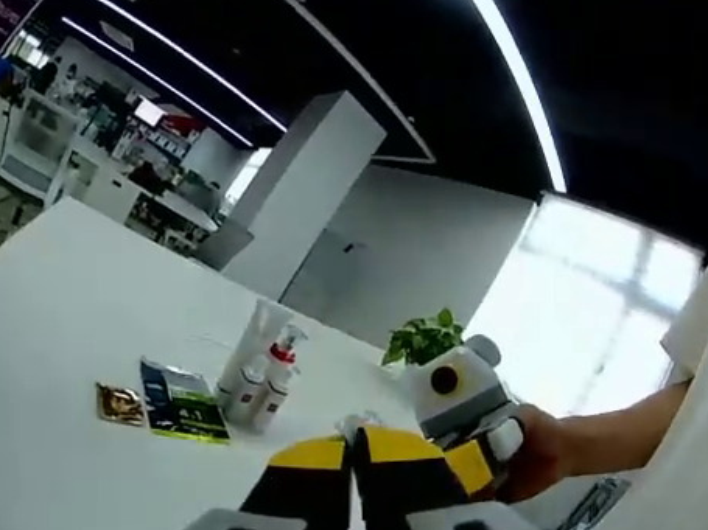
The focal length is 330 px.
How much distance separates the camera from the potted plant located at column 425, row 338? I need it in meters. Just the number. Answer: 1.20
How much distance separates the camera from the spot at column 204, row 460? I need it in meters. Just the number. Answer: 0.31
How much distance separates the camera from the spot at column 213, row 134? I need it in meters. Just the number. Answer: 4.94
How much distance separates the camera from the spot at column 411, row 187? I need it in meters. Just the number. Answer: 3.79
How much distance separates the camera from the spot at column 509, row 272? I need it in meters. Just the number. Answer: 2.68
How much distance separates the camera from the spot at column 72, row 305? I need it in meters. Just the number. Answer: 0.38
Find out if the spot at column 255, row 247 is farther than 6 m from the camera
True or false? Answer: false
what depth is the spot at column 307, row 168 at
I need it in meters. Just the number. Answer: 2.97
